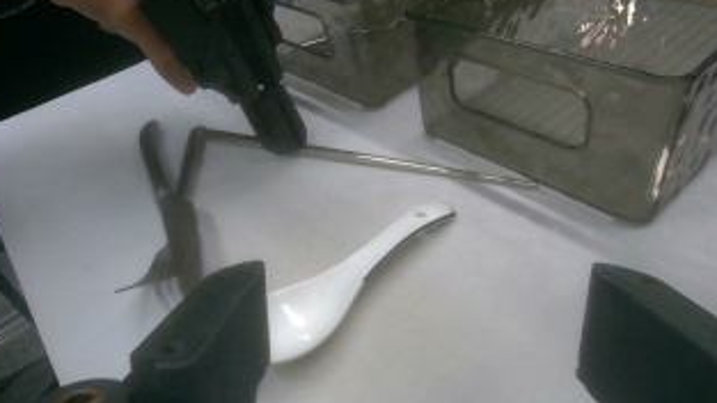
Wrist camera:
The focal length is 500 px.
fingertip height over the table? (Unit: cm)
9.5 cm
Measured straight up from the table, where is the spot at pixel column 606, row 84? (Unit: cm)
6.9 cm
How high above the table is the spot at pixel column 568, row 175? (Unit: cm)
1.5 cm
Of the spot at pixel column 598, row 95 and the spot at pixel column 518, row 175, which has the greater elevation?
the spot at pixel column 598, row 95
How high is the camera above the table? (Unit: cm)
18.2 cm
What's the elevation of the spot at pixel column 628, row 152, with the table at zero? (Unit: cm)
4.1 cm
